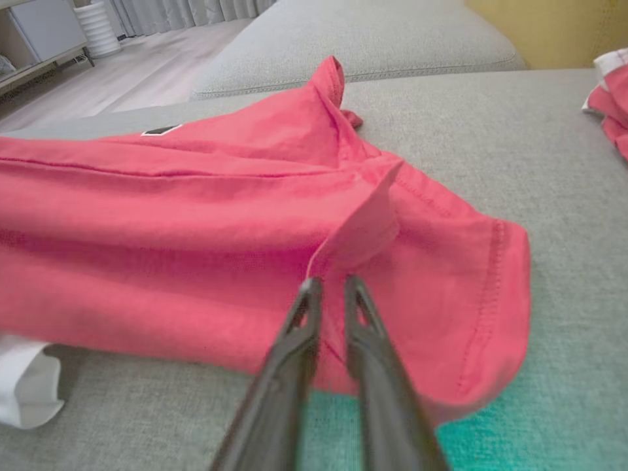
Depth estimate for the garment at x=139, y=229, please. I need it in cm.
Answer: 12.6 cm
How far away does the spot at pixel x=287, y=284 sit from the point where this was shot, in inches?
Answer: 4.7 in
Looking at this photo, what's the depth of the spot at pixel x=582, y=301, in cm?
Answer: 11.1 cm
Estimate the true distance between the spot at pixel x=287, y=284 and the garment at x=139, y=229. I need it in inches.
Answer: 2.4 in
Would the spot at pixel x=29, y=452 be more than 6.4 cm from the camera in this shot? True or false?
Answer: true
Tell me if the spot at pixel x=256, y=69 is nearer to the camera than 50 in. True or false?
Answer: true
